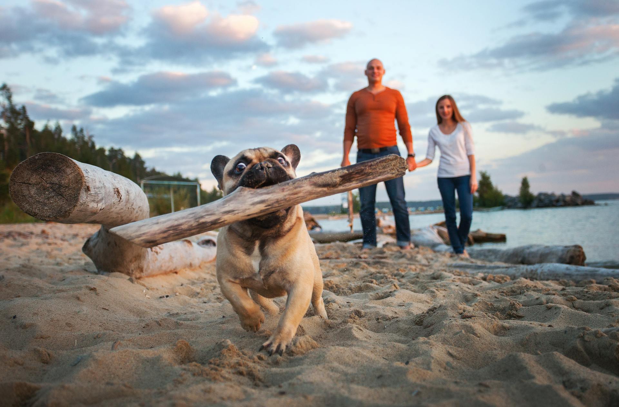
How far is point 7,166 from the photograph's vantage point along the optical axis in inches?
1116

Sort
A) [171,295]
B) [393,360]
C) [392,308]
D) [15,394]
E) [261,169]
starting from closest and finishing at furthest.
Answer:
[15,394] < [393,360] < [261,169] < [392,308] < [171,295]

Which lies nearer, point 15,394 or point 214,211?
point 15,394

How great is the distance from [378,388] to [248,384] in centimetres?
68

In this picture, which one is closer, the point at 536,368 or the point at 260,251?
the point at 536,368

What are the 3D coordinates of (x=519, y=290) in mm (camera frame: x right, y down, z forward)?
(2317, 957, 4418)

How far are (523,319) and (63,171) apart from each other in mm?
4021

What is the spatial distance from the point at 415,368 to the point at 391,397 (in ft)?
1.19

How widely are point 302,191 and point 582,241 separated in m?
12.8

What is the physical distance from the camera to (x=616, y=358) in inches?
90.0

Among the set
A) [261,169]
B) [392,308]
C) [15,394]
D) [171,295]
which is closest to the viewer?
[15,394]

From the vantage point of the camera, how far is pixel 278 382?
2156mm

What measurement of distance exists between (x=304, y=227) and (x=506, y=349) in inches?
70.3

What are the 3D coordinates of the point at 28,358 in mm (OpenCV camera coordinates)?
(-1739, 961, 2482)

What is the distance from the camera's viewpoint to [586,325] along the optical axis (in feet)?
9.78

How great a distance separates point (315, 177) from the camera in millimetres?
2875

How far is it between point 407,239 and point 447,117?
279 centimetres

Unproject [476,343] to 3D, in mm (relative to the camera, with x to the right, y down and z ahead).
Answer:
(1088, 914, 2611)

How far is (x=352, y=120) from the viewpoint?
8641 millimetres

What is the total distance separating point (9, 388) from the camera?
1.98 m

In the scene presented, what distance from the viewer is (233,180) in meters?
3.41

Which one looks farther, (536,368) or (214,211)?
(214,211)

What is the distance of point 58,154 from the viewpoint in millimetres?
3250
